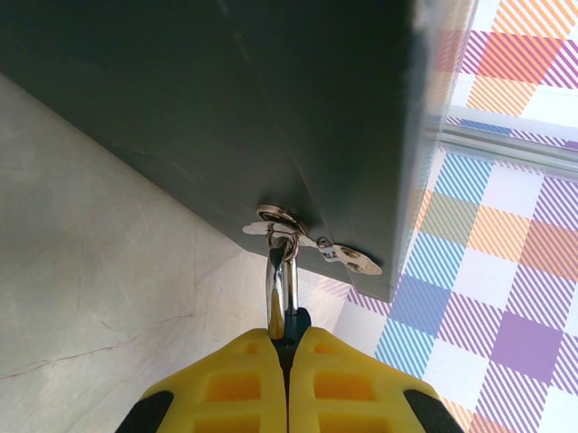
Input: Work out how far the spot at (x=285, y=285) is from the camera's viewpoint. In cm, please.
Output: 9.0 centimetres
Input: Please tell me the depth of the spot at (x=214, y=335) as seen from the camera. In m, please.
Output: 0.198 metres
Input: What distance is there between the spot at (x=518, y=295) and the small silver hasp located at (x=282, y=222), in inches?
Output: 26.5 inches
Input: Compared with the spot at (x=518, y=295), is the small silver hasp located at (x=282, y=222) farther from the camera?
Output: no
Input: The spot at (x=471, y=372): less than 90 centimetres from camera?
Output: yes
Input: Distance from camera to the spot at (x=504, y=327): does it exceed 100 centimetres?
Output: no
